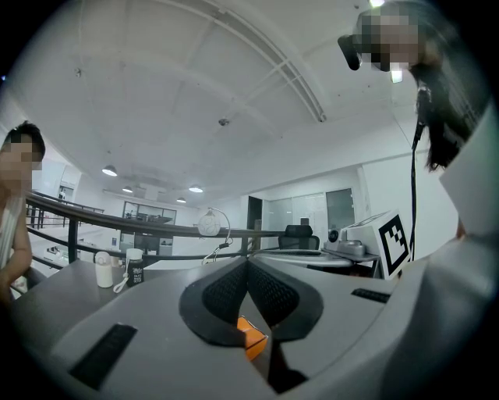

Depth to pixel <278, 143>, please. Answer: 3.07 m
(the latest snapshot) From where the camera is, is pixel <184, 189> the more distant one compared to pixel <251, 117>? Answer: Yes
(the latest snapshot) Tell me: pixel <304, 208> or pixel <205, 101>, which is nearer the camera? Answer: Pixel <205, 101>
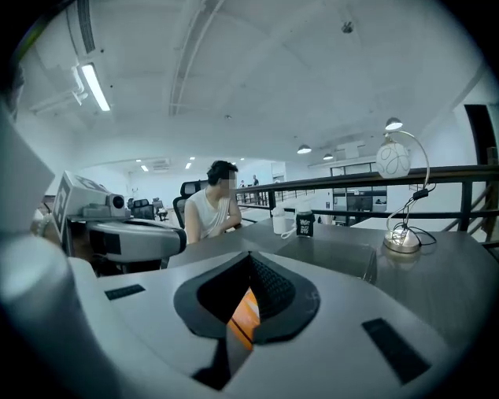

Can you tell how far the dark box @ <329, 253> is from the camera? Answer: 0.35 m
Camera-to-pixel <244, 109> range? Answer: 3.08 m
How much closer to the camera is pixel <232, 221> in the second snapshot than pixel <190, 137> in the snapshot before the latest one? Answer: 2.09 m
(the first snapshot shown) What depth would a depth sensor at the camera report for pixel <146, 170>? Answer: 4.08 m
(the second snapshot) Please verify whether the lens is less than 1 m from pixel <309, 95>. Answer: No
